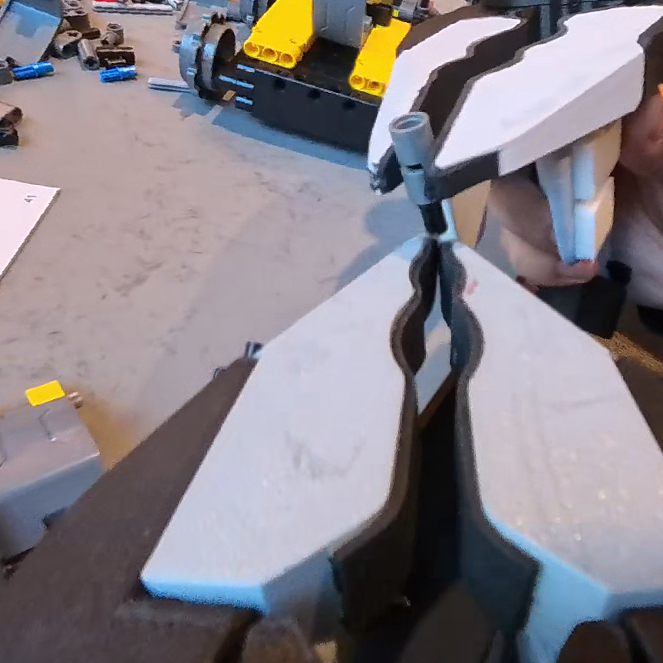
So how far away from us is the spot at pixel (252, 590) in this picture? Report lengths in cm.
6.8 cm

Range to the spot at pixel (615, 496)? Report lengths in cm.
7.0 cm

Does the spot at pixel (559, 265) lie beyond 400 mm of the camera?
no

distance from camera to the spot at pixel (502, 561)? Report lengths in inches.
2.7 in

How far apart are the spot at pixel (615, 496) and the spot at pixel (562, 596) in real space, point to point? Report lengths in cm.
1.4 cm

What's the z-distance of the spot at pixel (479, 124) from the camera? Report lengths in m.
0.115 m

